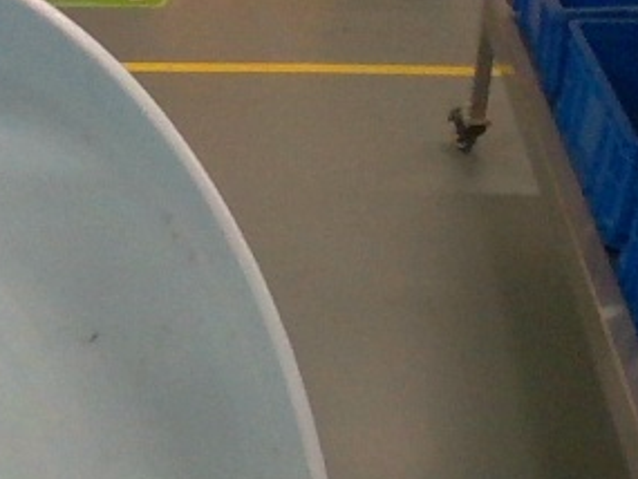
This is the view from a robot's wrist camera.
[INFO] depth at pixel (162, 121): 9.5 centimeters
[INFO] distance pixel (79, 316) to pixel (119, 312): 0.7 centimeters
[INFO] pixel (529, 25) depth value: 182.4 centimeters
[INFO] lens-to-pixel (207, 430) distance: 10.5 centimeters
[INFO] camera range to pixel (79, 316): 11.6 centimeters
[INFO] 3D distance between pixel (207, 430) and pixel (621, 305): 113.2 centimeters
